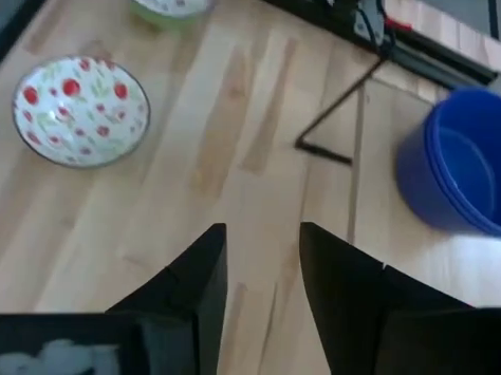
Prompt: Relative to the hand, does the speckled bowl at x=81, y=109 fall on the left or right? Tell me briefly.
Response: With the gripper as reference, the speckled bowl at x=81, y=109 sits to the left.

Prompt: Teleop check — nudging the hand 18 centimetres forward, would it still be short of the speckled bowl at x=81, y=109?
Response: Yes.

